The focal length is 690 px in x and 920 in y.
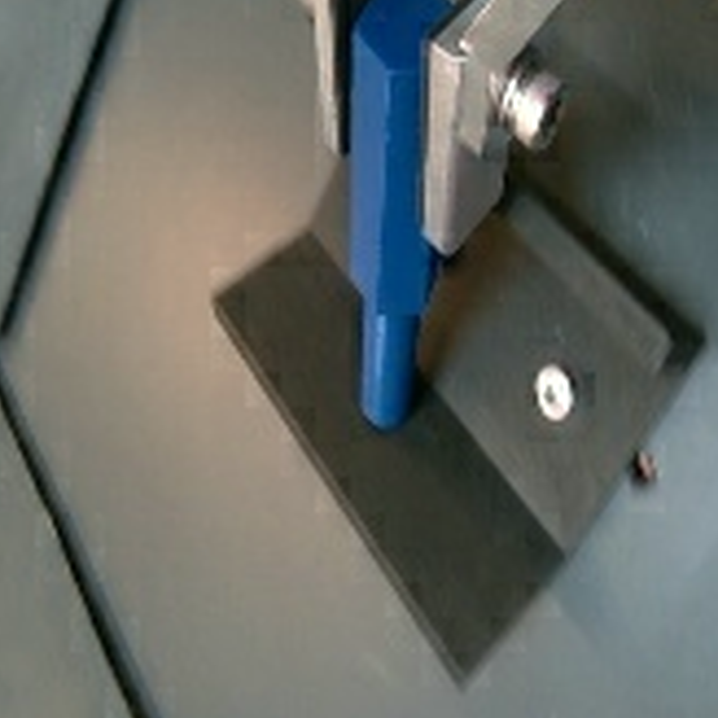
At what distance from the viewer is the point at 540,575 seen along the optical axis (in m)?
0.19

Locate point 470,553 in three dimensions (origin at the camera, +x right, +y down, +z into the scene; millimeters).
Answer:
(31, 40, 190)

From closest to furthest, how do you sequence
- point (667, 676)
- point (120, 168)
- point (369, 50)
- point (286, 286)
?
point (369, 50)
point (667, 676)
point (286, 286)
point (120, 168)

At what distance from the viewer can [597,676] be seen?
0.634ft

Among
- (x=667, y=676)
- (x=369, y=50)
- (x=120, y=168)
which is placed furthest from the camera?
(x=120, y=168)

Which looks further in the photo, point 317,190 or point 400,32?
point 317,190

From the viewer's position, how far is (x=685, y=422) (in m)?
0.18

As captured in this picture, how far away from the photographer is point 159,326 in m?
0.30

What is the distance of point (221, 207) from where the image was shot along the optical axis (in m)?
0.28

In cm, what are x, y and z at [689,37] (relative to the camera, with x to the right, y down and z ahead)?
(8.9, -6.5, 17.7)

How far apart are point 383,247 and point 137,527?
0.20 metres

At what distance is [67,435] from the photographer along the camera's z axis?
0.34 meters

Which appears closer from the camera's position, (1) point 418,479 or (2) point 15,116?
(1) point 418,479

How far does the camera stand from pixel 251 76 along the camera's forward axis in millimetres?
268

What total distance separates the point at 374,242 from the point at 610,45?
0.293 ft

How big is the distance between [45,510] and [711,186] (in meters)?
0.31

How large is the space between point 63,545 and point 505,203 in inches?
10.76

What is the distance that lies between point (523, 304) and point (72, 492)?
0.789ft

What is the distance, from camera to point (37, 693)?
30.3 cm

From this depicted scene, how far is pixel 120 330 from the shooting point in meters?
0.32

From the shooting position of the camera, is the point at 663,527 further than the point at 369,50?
Yes

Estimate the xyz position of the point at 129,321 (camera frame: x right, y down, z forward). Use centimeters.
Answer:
(-10.4, -1.3, 31.2)

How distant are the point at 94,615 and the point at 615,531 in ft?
0.80
